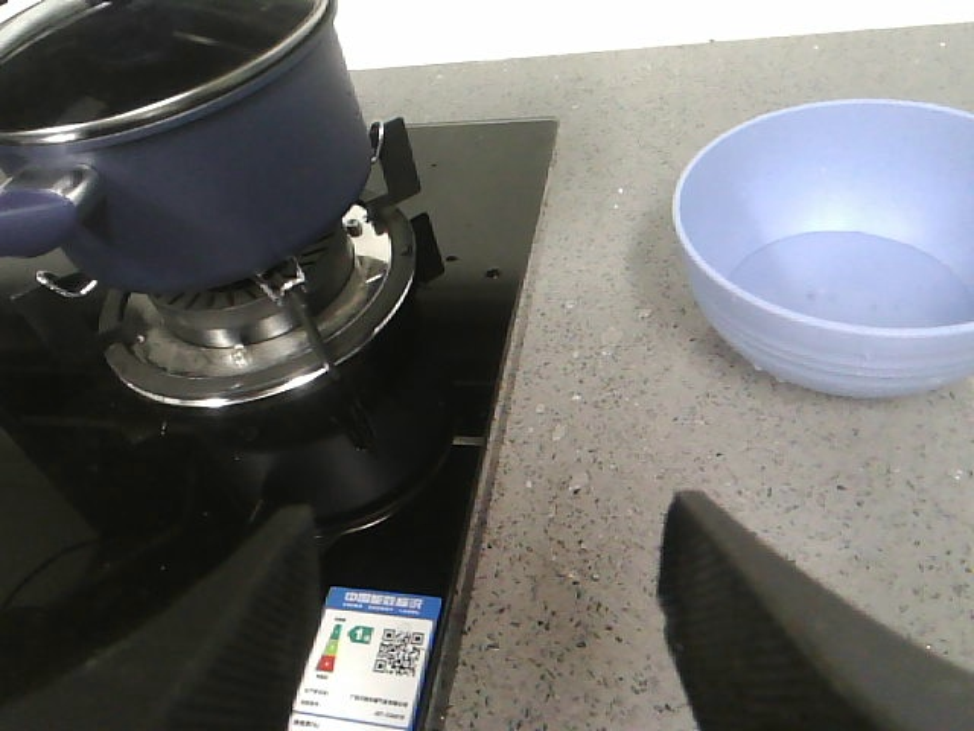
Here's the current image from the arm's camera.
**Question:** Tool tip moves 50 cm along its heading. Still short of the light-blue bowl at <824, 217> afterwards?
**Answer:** No.

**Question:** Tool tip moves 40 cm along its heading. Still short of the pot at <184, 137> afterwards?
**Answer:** No.

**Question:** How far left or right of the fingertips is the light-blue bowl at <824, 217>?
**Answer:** Best guess: 169 mm right.

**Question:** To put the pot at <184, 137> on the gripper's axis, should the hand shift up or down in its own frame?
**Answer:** It's up in the gripper's frame.

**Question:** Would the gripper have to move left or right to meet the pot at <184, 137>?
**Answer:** Left!

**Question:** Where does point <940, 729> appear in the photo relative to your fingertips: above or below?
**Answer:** Point <940, 729> appears below the fingertips in the photo.

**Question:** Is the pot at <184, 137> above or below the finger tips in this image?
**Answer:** In the image, the pot at <184, 137> is above the finger tips.

